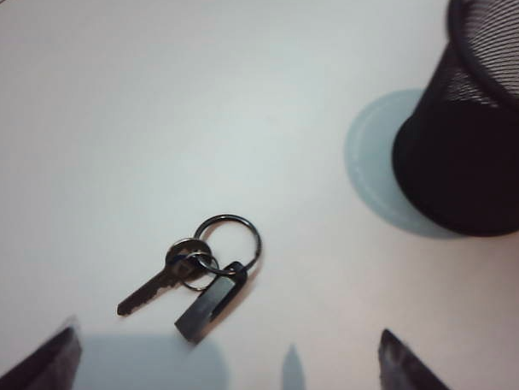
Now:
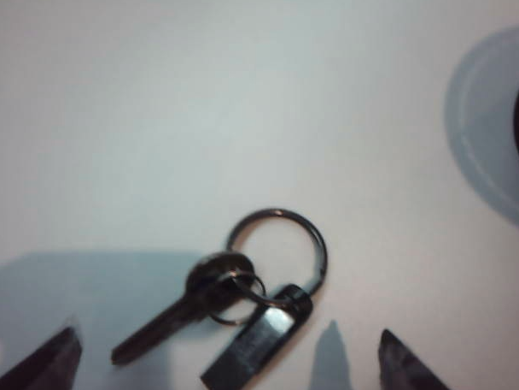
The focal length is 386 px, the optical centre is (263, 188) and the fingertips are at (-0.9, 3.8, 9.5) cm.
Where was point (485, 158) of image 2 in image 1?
[371, 181]
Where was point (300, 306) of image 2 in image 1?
[239, 274]
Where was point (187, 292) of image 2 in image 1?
[166, 265]
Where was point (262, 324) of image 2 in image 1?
[215, 287]
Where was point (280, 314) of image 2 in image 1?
[227, 280]
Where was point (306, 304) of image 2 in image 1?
[243, 273]
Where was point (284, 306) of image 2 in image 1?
[229, 274]
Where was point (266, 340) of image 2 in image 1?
[217, 297]
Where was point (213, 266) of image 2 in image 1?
[183, 247]
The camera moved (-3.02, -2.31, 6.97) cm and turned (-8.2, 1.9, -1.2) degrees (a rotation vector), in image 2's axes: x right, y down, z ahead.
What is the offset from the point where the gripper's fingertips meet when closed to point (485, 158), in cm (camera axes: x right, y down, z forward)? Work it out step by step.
In image 1: (371, 181)
Lens distortion: small
With the camera's turn undone = (371, 181) rotated by (8.2, -1.9, 1.2) degrees = (359, 128)
Parallax in x = 359 - 485 = -126 px
Pixels from centre = 359 - 263 = 96 px
Depth = (focal length × move right - pixels from centre × move ahead) / parallax = (386 × (-3.02) - 96 × 6.97) / (-126) = (-1165.72 - 669.12) / (-126) = -1834.84 / (-126) = 14.6 cm
Right of the camera = (x - centre x) × depth / focal length = (485 - 263) × 14.6 / 386 = 8.4 cm
Down from the camera = (y - centre y) × depth / focal length = (158 - 188) × 14.6 / 386 = -1.1 cm
Offset = (right, down, depth) - fingertips = (8.4, -1.1, 14.6) - (-0.9, 3.8, 9.5) = (9.3, -4.9, 5.1) cm
Would the fingertips close on that exact spot? no
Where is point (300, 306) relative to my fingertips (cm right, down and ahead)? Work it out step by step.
In image 1: (239, 274)
Lens distortion: small
With the camera's turn undone = (239, 274) rotated by (8.2, -1.9, 1.2) degrees = (226, 217)
Parallax in y = 217 - 306 = -89 px
Pixels from centre = 217 - 188 = 29 px
Depth = (focal length × move down - pixels from centre × move ahead) / parallax = (386 × (-2.31) - 29 × 6.97) / (-89) = (-891.66 - 202.13) / (-89) = -1093.79 / (-89) = 12.3 cm
Right of the camera = (x - centre x) × depth / focal length = (300 - 263) × 12.3 / 386 = 1.2 cm
Down from the camera = (y - centre y) × depth / focal length = (306 - 188) × 12.3 / 386 = 3.8 cm
Offset = (right, down, depth) - fingertips = (1.2, 3.8, 12.3) - (-0.9, 3.8, 9.5) = (2.1, 0.0, 2.8) cm
Would the fingertips close on that exact spot? no
